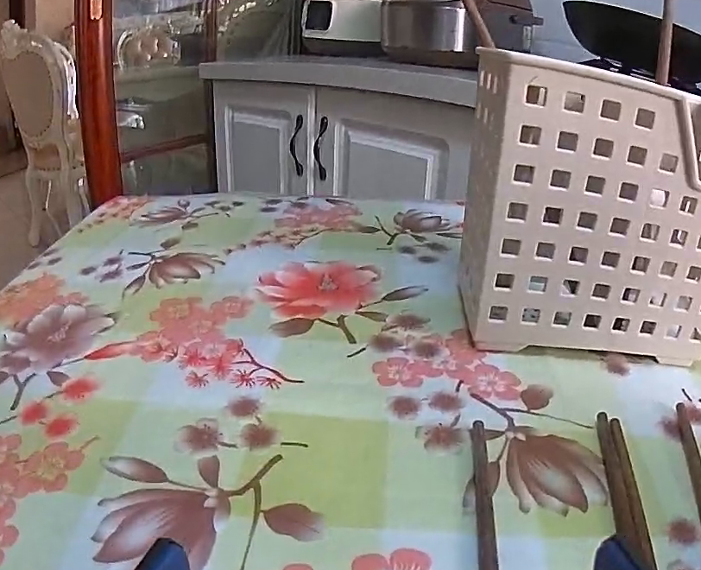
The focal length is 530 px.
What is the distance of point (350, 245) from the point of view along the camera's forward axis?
38.3 centimetres

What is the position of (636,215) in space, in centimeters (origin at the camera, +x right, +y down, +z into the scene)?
(13.1, -3.8, 22.4)

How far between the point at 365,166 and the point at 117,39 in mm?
773

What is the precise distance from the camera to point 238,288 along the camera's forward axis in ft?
1.07

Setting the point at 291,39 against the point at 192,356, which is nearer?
the point at 192,356

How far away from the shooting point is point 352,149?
3.194 feet

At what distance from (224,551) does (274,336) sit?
13.3 cm

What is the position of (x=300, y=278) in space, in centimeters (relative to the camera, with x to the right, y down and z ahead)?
(-3.1, -0.4, 33.6)

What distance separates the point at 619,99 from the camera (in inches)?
7.88

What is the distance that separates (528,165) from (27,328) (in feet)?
0.96

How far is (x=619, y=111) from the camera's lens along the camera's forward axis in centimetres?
20.3

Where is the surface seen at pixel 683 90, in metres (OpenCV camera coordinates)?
(0.529, -0.355, 0.719)

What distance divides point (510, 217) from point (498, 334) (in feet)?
0.20

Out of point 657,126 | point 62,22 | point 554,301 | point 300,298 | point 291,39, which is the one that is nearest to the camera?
point 657,126

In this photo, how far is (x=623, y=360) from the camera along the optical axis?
0.871 ft

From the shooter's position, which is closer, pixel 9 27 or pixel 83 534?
pixel 83 534

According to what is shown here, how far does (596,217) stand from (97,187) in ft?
4.25

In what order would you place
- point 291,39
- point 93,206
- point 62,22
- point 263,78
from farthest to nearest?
point 62,22 → point 291,39 → point 93,206 → point 263,78

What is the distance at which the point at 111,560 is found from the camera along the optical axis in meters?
0.15

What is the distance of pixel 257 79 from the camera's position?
1.08 meters

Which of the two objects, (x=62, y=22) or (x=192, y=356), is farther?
(x=62, y=22)

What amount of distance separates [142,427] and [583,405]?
0.20 meters

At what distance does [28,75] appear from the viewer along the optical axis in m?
1.83
